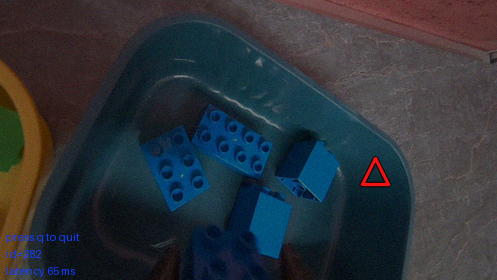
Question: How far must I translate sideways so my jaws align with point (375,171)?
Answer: Right: 136 mm.

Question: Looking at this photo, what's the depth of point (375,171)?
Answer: 211 mm.

